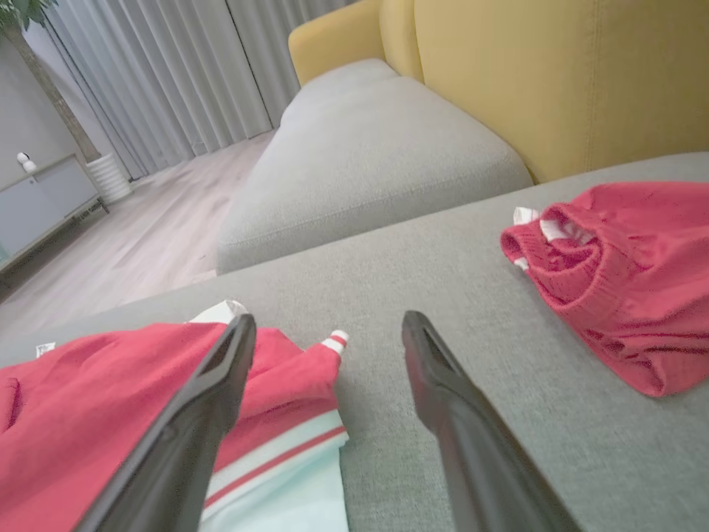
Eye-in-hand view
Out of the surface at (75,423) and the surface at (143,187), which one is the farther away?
surface at (143,187)
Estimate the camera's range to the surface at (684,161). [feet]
1.3
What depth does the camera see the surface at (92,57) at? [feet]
10.6
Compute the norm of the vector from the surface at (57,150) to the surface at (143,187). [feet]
2.3
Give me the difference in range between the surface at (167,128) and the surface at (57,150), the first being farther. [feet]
2.2
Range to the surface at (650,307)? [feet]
0.6
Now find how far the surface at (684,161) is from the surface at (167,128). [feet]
13.4
